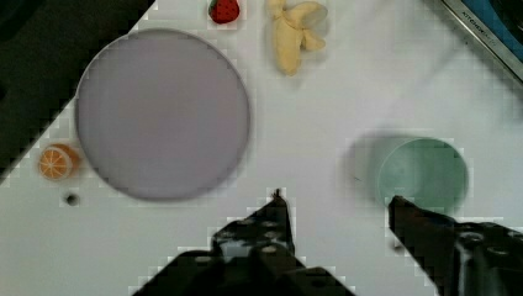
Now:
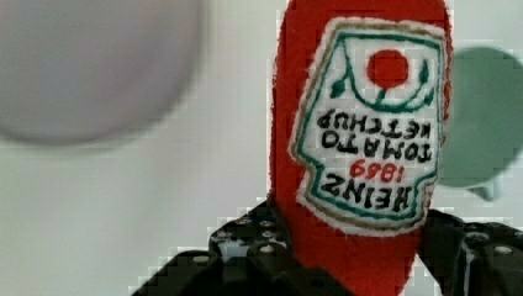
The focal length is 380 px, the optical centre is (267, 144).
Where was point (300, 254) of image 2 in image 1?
moved
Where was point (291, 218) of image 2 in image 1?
moved
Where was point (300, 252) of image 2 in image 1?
moved
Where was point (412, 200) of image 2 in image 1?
moved
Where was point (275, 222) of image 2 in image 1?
on the gripper
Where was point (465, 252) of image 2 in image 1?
on the gripper
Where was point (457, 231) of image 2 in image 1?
on the gripper
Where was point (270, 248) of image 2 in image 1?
on the gripper
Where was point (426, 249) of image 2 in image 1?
on the gripper
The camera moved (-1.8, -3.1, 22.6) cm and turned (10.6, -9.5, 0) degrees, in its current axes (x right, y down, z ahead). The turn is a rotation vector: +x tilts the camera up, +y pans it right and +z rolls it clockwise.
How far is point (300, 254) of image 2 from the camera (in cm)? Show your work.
Match in image 1: it moved, so can't triangulate
Depth ≈ 13.5 cm
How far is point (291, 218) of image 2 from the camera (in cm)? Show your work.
Match in image 1: it moved, so can't triangulate
Depth ≈ 13.4 cm
